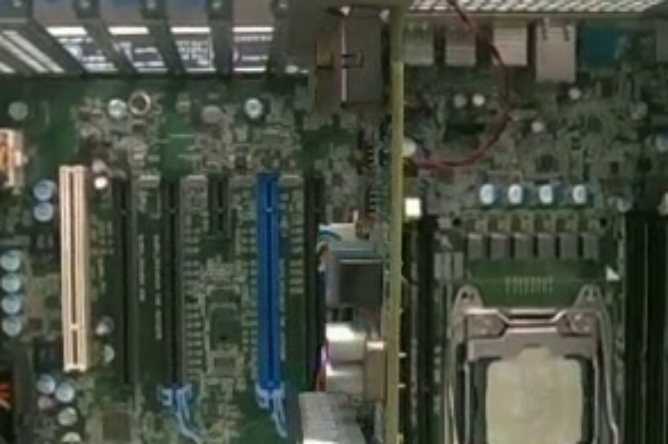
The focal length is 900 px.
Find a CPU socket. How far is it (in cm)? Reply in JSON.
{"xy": [530, 372], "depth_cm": 39.2}
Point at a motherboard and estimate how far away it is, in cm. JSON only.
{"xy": [185, 215], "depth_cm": 38.7}
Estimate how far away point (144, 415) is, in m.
0.389
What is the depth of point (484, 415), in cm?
39.4
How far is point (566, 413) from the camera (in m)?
0.394
